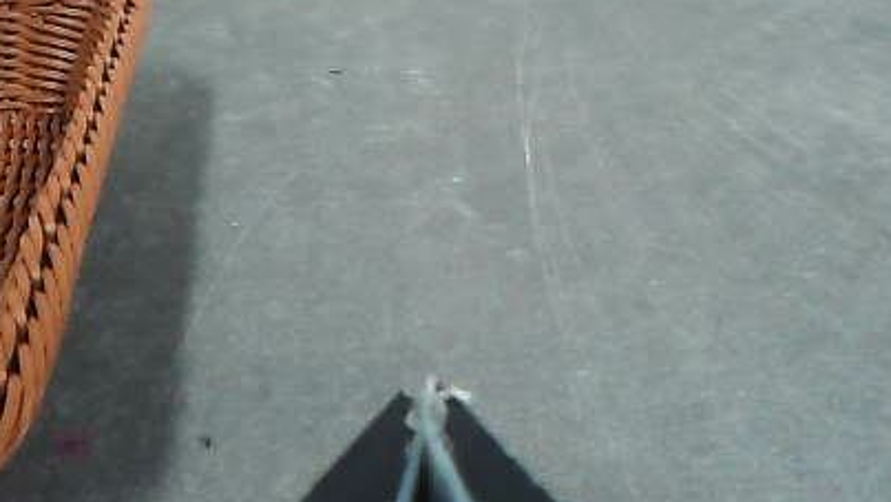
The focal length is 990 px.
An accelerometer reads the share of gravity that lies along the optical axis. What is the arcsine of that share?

35 deg

